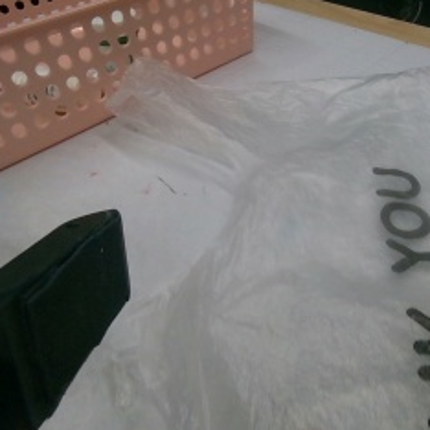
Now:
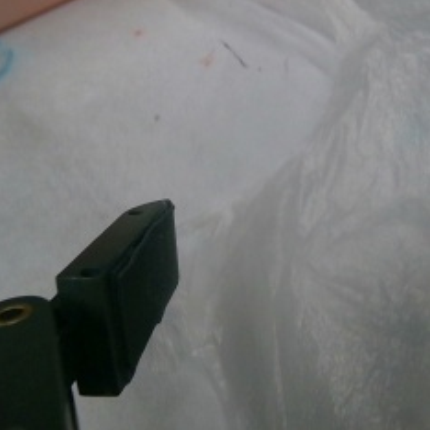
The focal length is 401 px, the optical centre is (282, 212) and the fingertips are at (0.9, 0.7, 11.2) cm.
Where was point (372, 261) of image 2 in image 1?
[261, 309]
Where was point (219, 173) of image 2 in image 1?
[158, 267]
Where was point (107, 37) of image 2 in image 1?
[69, 178]
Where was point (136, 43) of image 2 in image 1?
[92, 181]
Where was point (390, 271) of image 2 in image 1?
[273, 314]
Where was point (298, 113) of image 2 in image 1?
[211, 221]
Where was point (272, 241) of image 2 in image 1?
[196, 303]
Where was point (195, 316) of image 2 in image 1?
[146, 364]
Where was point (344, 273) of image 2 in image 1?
[243, 318]
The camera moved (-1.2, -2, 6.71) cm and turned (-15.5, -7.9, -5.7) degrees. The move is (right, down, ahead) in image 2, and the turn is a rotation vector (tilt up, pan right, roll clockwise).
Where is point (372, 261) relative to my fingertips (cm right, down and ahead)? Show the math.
In image 1: (261, 309)
Lens distortion: small
With the camera's turn undone = (261, 309) rotated by (15.5, 7.9, 5.7) degrees = (312, 199)
Disparity in y = 199 - 261 = -62 px
Pixels from centre = 199 - 212 = -13 px
Depth = (focal length × move down - pixels from centre × move ahead) / disparity = (401 × (-2) - (-13) × 6.71) / (-62) = (-802 - (-87.23)) / (-62) = -714.77 / (-62) = 11.5 cm
Right of the camera = (x - centre x) × depth / focal length = (372 - 282) × 11.5 / 401 = 2.6 cm
Down from the camera = (y - centre y) × depth / focal length = (261 - 212) × 11.5 / 401 = 1.4 cm
From the fingertips = (right, down, depth) - fingertips = (2.6, 1.4, 11.5) - (0.9, 0.7, 11.2) = (1.7, 0.7, 0.3) cm
If I closed now, would that point be between the fingertips? yes
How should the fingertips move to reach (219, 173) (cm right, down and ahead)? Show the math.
In image 1: (158, 267)
Lens distortion: small
With the camera's turn undone = (158, 267) rotated by (15.5, 7.9, 5.7) degrees = (217, 148)
Disparity in y = 148 - 173 = -25 px
Pixels from centre = 148 - 212 = -64 px
Depth = (focal length × move down - pixels from centre × move ahead) / disparity = (401 × (-2) - (-64) × 6.71) / (-25) = (-802 - (-429.44)) / (-25) = -372.56 / (-25) = 14.9 cm
Right of the camera = (x - centre x) × depth / focal length = (219 - 282) × 14.9 / 401 = -2.3 cm
Down from the camera = (y - centre y) × depth / focal length = (173 - 212) × 14.9 / 401 = -1.4 cm
From the fingertips = (right, down, depth) - fingertips = (-2.3, -1.4, 14.9) - (0.9, 0.7, 11.2) = (-3.2, -2.1, 3.7) cm
If I closed now, would that point be between the fingertips? no
